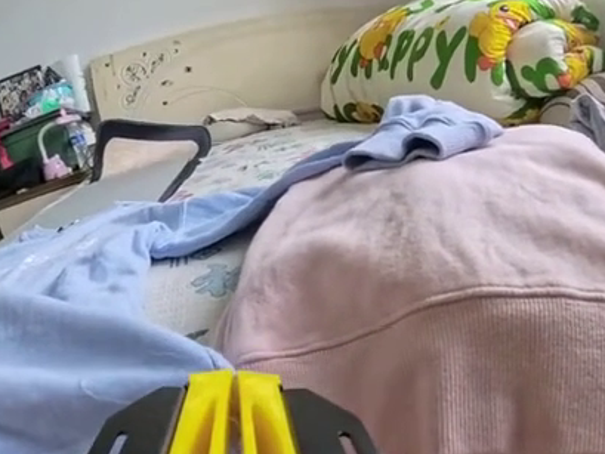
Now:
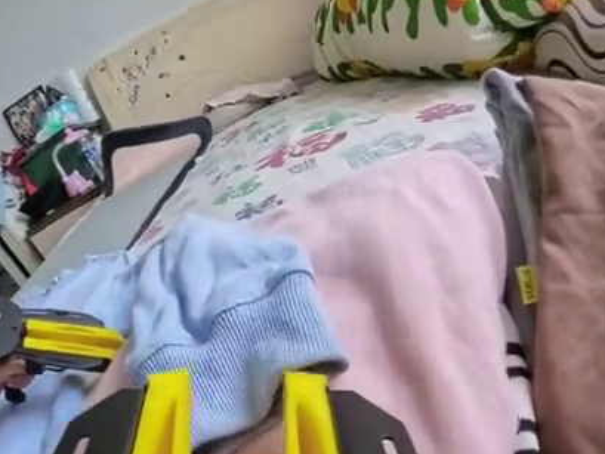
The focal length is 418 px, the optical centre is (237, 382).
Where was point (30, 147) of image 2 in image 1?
[16, 121]
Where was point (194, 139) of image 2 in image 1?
[192, 146]
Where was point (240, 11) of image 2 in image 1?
[255, 40]
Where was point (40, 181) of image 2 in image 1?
[18, 157]
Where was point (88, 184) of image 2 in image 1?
[67, 170]
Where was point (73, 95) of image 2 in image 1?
[71, 81]
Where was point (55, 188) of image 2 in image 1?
[32, 168]
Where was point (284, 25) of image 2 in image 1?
[293, 63]
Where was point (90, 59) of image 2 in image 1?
[97, 52]
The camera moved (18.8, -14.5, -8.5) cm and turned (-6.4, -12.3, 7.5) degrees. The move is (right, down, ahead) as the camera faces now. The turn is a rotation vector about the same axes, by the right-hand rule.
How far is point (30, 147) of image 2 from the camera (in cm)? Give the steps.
Match in image 1: (16, 121)
Lens distortion: too large to triangulate
Depth ≈ 203.8 cm
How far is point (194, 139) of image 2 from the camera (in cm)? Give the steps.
Match in image 1: (192, 146)
Lens distortion: too large to triangulate
Depth ≈ 163.6 cm
